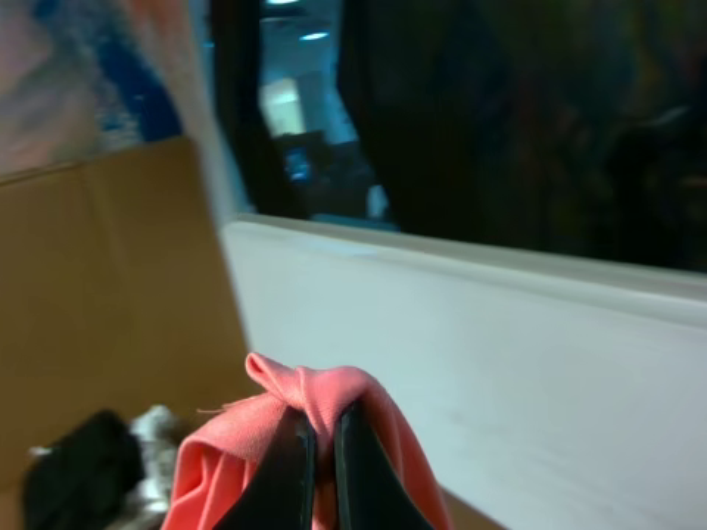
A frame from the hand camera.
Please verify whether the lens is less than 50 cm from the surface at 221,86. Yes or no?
no

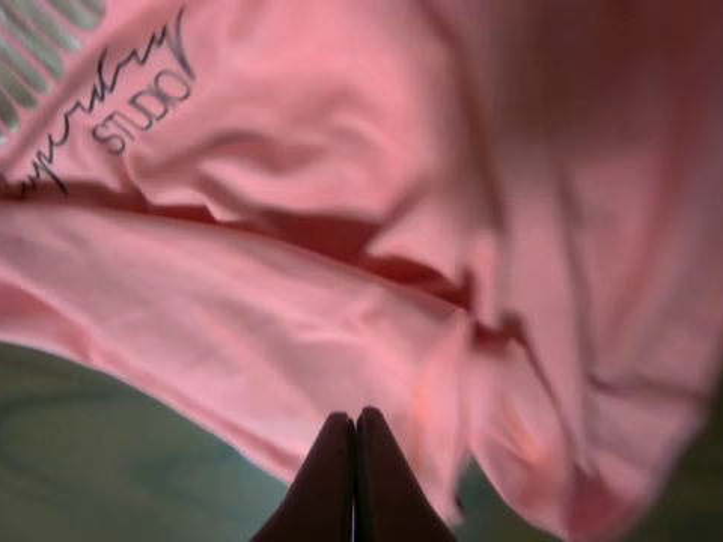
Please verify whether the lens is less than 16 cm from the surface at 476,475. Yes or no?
no

